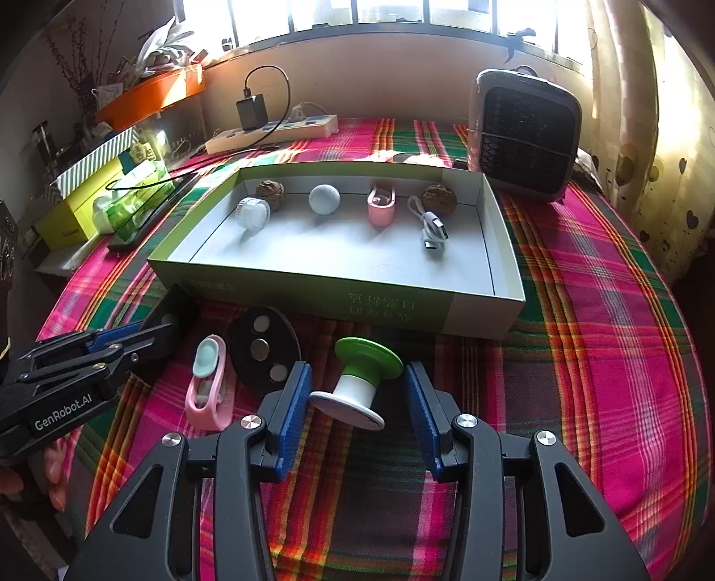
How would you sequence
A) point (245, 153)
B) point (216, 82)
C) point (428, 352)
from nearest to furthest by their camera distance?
point (428, 352), point (245, 153), point (216, 82)

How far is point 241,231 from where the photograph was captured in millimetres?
225

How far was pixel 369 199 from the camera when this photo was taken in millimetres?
207

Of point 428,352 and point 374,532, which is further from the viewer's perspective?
point 428,352

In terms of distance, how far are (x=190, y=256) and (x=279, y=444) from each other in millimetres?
194

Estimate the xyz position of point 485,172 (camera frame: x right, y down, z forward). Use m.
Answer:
(0.132, -0.130, 0.236)

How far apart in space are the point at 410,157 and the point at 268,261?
8.95 inches

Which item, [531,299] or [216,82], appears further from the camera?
[216,82]

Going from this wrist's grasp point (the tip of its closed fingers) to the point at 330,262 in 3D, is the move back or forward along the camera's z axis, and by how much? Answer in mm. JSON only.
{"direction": "forward", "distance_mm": 62}

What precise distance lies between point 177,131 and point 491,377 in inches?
27.34

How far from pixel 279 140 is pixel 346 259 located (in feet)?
1.12

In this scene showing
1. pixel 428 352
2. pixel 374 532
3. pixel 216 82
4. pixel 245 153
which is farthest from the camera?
pixel 216 82

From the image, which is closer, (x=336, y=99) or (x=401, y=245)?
(x=401, y=245)

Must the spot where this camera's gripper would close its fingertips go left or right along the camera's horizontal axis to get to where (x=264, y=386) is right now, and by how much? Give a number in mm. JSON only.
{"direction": "left", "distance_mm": 45}

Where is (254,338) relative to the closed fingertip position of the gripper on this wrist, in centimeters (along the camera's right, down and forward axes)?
(-5.1, -1.7, 0.0)

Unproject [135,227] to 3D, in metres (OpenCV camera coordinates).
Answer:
(-0.312, -0.103, 0.287)

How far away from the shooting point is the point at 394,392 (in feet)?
0.43

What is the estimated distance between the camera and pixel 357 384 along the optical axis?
10.2 centimetres

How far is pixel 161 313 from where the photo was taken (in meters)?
0.15

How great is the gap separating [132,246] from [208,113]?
19.36 inches

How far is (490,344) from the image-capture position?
141mm

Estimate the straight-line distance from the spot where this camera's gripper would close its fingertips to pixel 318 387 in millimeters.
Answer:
22

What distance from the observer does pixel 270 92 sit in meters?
0.46

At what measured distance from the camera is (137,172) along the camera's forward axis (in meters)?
0.30

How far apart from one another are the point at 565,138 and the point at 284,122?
17.46 inches

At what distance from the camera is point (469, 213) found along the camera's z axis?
0.717ft

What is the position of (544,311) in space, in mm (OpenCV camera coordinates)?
(125, 8, 151)
